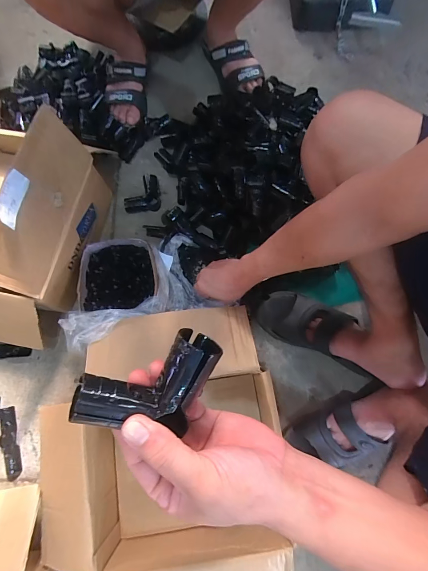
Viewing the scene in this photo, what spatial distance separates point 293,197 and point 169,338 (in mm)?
362

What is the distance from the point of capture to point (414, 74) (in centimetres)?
90.9

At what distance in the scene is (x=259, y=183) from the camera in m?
0.647

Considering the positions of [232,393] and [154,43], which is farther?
[154,43]

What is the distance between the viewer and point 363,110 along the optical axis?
42.0cm

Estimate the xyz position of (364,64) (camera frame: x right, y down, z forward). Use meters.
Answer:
(0.407, -0.594, 0.896)

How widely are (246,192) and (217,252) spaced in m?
0.147

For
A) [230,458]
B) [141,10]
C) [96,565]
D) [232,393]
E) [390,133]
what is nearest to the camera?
[230,458]

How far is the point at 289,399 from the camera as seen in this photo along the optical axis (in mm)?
655

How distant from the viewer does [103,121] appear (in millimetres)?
822

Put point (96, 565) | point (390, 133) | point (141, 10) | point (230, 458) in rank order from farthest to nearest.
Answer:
point (141, 10) > point (96, 565) > point (390, 133) > point (230, 458)

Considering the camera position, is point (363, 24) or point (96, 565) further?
point (363, 24)

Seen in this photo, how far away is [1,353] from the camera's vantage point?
2.297ft

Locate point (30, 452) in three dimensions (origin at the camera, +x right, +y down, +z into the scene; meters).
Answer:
(-0.383, 0.349, 0.643)

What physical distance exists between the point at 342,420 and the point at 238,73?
0.829 m

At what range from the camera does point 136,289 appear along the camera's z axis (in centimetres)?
69.1

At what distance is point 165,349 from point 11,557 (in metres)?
0.411

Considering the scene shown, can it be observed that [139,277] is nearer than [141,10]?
Yes

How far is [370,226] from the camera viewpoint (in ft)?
1.207

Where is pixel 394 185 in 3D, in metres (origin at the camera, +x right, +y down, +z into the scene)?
(0.179, -0.098, 0.324)

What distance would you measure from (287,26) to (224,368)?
994mm

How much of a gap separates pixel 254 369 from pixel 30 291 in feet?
1.386

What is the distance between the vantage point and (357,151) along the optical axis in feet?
1.341
